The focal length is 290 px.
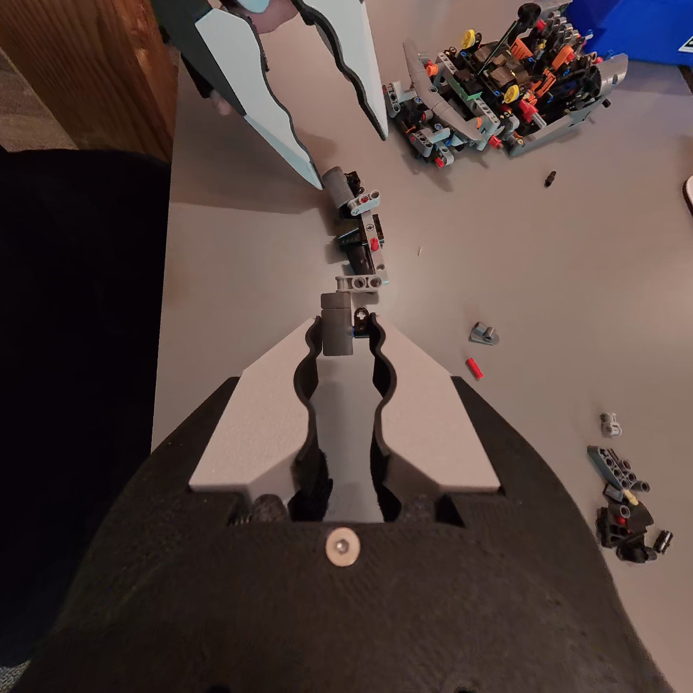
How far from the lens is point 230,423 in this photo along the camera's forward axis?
7.6cm

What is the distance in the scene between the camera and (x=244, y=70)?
0.538 ft

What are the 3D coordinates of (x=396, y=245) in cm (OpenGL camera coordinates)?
(3.9, 8.0, -23.0)

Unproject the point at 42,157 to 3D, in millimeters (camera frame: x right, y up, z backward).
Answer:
(-268, 167, -257)

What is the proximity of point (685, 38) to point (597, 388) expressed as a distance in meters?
0.452

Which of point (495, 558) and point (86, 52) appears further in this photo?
point (86, 52)

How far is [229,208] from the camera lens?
216 mm

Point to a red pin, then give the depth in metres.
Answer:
(474, 368), 0.207 metres

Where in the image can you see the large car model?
[498, 90]

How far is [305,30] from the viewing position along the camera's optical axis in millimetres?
280

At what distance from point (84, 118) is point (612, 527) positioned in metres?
0.850

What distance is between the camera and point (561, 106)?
0.951 ft

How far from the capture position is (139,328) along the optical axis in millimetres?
189

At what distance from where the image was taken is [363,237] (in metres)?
0.205

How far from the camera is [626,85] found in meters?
0.340

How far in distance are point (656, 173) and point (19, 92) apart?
1.855 meters

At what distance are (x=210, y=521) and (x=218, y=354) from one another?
14.4cm

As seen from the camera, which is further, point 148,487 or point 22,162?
point 22,162

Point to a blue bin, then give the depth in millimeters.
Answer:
[637,26], 317 millimeters

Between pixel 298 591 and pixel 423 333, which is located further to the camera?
pixel 423 333
